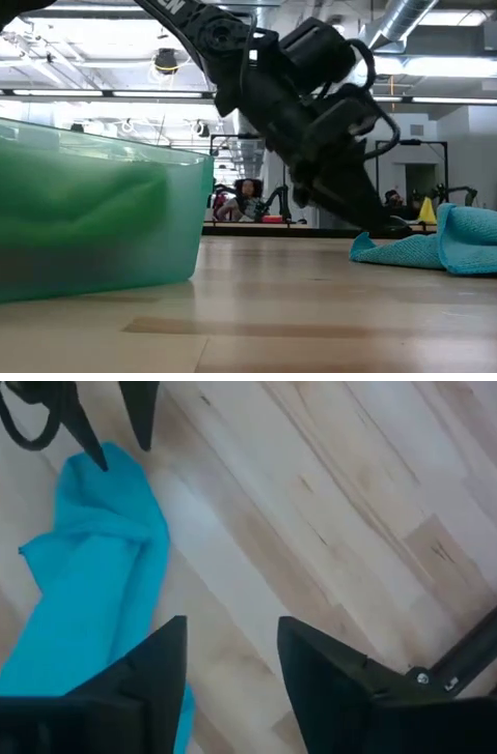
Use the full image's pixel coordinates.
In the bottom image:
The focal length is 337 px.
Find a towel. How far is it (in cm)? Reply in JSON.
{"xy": [91, 609], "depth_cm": 24.6}
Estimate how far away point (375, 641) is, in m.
0.305
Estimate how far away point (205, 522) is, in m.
0.297
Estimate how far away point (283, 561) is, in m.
0.302
